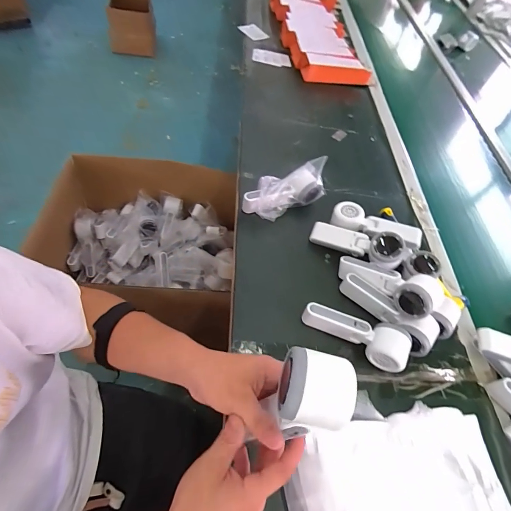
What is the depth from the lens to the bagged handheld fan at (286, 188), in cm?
65.4
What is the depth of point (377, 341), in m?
0.49
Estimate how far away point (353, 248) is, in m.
0.58
